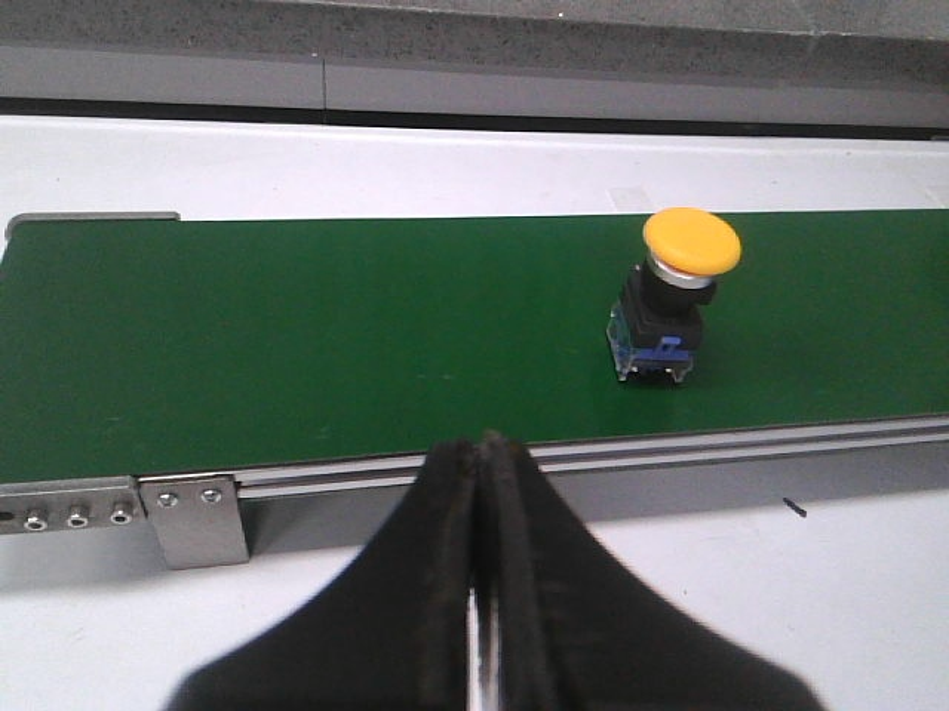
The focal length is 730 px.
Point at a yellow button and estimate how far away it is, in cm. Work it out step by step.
Position in the image: (687, 237)
Edge pixels: (643, 226), (740, 254)
Span in pixels = sqrt((740 - 643)^2 + (254 - 226)^2) = 101 px
Physical span: about 3.9 cm
Distance from the camera = focal length * physical span / span in pixels = 730 * 3.9 / 101 = 28.2 cm
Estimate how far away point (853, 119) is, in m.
0.648
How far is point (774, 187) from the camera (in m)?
0.586
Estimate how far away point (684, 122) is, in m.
0.626
